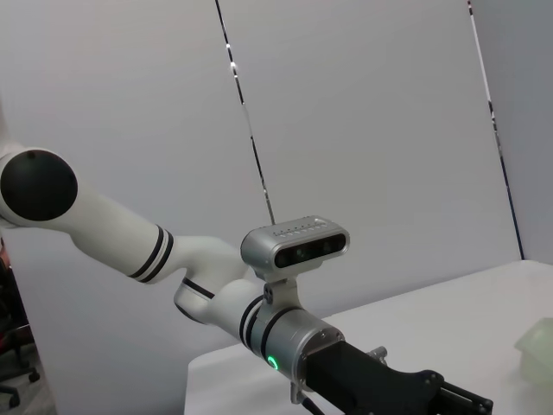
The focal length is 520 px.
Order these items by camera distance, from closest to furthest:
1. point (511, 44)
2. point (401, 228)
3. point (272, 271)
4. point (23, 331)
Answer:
point (272, 271)
point (511, 44)
point (401, 228)
point (23, 331)

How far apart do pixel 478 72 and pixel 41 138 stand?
705mm

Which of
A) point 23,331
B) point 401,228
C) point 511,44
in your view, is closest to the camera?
point 511,44

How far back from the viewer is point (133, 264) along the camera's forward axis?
0.53 m

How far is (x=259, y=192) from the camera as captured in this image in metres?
0.85

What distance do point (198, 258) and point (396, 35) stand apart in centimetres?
51.6

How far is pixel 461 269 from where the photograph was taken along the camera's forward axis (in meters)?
0.90

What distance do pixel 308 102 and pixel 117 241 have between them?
1.446 feet

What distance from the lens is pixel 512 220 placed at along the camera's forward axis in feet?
2.96

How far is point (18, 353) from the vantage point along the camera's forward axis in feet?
10.92

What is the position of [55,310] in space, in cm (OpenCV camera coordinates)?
(-35.9, 16.1, 83.8)

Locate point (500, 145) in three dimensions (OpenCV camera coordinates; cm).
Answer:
(36.4, -10.6, 87.9)

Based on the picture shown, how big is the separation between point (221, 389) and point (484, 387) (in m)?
0.33

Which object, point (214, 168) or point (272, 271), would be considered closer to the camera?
point (272, 271)

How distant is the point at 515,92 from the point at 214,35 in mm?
470

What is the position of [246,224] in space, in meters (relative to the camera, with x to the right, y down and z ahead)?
(-0.059, 0.025, 0.858)

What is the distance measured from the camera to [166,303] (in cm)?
85.6

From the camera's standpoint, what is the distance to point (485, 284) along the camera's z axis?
2.733 ft

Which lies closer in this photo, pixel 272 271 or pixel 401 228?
pixel 272 271

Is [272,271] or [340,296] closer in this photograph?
[272,271]

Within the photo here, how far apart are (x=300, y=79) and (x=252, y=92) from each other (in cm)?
7.9

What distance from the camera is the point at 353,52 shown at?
0.85 m

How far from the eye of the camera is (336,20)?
0.84m
